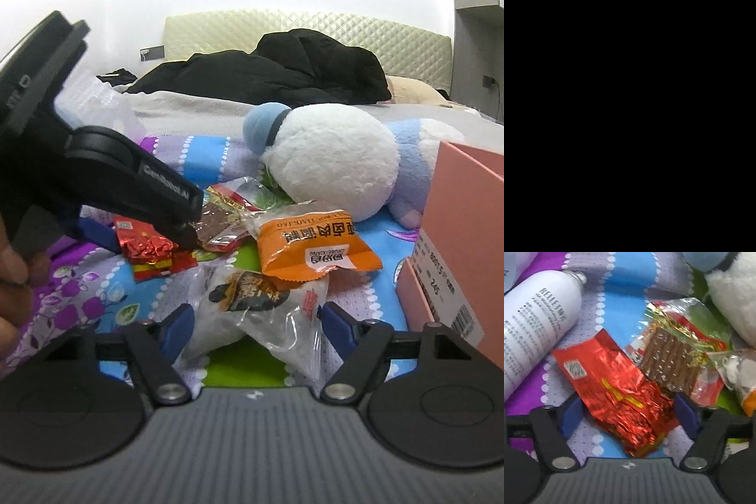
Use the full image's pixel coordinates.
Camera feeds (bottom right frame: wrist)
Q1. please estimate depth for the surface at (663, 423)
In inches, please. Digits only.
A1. 6.2

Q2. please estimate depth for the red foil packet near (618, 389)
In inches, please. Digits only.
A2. 6.3

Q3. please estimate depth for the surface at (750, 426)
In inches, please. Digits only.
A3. 3.4

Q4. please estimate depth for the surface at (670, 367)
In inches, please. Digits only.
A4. 7.3

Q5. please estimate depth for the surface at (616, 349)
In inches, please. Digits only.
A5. 6.8

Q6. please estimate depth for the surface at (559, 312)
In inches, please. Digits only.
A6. 6.2

